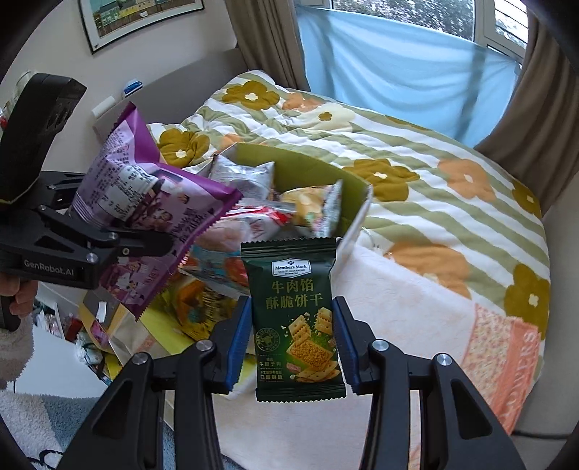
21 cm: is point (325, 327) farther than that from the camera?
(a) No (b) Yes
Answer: (a)
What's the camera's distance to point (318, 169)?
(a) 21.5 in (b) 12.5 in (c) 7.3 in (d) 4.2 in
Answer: (b)
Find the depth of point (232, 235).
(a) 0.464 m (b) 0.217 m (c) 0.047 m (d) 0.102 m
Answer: (b)
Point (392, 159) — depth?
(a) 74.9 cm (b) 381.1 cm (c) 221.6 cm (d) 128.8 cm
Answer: (a)
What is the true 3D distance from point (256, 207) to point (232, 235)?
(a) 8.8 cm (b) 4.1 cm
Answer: (b)
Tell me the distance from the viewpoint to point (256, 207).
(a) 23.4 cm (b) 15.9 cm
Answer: (a)
